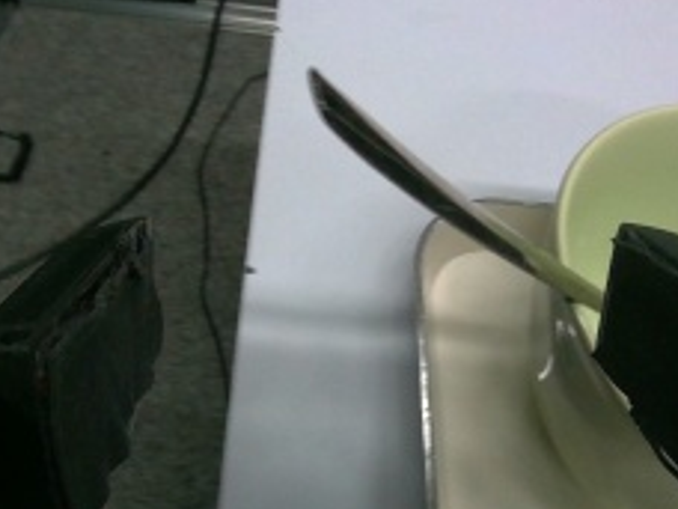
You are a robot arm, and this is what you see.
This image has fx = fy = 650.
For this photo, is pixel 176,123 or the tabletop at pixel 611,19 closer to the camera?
The tabletop at pixel 611,19 is the nearer one.

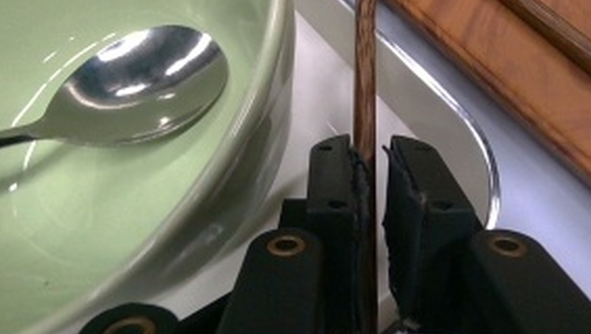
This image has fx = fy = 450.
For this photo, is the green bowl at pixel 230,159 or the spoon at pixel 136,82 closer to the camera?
The green bowl is the nearer one.

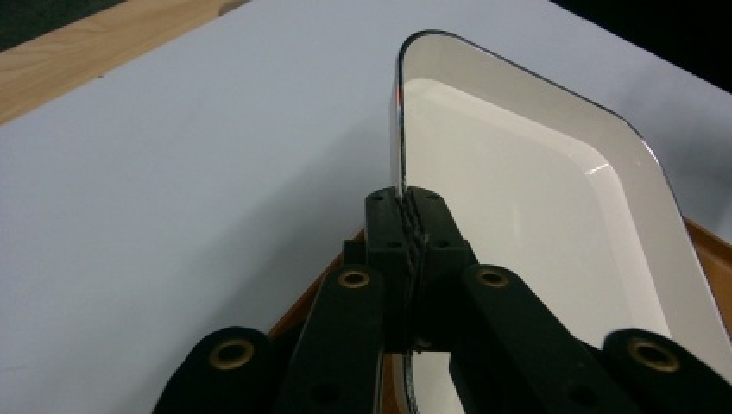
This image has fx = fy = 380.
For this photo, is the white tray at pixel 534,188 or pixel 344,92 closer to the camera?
The white tray at pixel 534,188 is the nearer one.

